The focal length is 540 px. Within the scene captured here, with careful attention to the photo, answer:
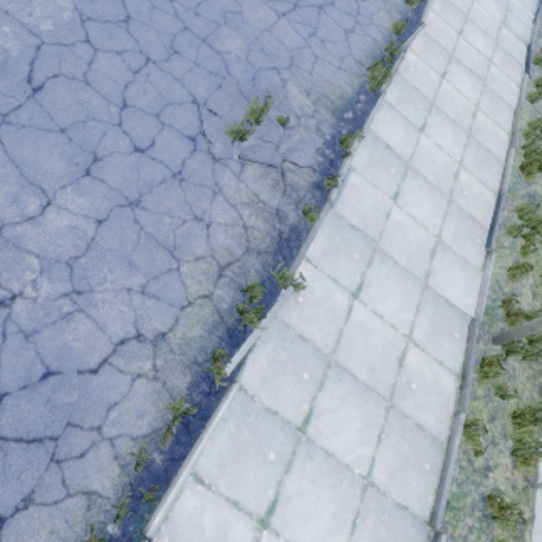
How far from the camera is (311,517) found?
6488mm

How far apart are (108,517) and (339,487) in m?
2.60

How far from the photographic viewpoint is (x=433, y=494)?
24.1 feet

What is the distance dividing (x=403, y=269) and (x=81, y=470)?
5.12m

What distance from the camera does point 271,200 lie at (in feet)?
25.0

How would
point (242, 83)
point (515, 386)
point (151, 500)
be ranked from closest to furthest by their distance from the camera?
point (151, 500) → point (242, 83) → point (515, 386)

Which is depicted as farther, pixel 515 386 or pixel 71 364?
pixel 515 386

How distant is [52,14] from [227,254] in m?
4.06

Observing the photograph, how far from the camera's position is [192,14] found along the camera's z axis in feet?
26.4

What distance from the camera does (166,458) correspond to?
5.94 m

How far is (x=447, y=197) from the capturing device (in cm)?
952

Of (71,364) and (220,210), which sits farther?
(220,210)

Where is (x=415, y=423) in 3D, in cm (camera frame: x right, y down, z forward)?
(191, 191, 756)

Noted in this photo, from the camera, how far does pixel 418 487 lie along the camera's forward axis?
7.28 m

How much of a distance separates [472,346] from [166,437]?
479 cm

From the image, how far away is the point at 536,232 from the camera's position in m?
9.87

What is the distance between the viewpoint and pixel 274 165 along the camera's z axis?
7719 mm

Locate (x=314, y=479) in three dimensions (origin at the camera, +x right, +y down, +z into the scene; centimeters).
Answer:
(50, 225, 665)

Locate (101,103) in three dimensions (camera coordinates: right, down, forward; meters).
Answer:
(-2.23, -2.22, 6.80)

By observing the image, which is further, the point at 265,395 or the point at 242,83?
the point at 242,83

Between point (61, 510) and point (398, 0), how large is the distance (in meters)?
11.1

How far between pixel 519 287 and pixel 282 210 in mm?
4764

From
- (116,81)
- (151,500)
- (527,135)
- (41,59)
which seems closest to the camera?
(151,500)
